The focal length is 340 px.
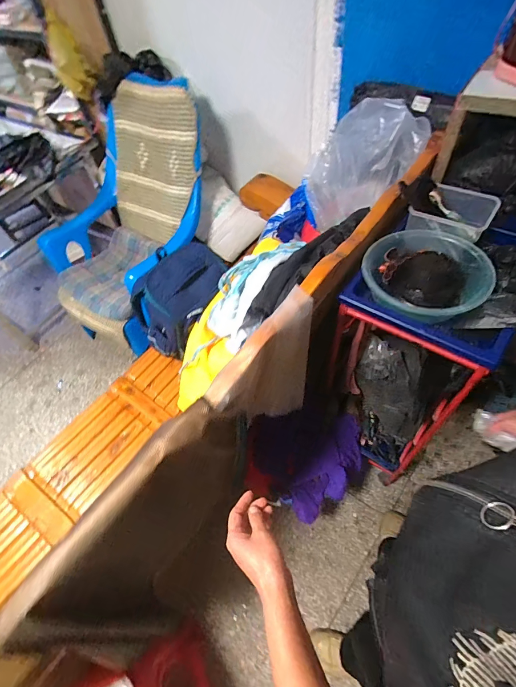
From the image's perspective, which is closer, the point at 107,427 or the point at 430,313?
the point at 430,313

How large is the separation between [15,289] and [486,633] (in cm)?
269.7

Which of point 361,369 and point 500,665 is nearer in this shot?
point 500,665

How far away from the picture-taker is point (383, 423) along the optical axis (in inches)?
45.32

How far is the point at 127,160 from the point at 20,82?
1074 mm

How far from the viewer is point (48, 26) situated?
144.6 centimetres

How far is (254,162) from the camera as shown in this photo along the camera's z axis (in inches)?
64.01

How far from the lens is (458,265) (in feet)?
2.497

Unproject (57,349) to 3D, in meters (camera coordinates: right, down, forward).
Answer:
(-1.095, 0.039, 1.813)

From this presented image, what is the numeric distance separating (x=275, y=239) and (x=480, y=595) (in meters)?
1.072

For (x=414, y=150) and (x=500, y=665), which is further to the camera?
(x=414, y=150)

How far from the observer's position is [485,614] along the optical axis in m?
0.193

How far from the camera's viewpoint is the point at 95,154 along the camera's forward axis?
1.789 m

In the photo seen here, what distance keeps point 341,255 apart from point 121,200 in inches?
52.93

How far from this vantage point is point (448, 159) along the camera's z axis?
91.4 centimetres

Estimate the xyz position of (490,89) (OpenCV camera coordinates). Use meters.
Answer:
(0.497, -0.541, 0.805)

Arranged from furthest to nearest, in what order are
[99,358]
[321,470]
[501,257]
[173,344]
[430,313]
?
[99,358] > [173,344] > [321,470] > [501,257] > [430,313]

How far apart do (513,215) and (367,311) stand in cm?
45.7

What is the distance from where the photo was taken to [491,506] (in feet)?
0.837

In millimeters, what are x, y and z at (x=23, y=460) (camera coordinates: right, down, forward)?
(-1043, 525, 1439)

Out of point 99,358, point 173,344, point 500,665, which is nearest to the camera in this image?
point 500,665

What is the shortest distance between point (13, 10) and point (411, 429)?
243.7 centimetres

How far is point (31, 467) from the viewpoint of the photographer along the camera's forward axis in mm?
1081
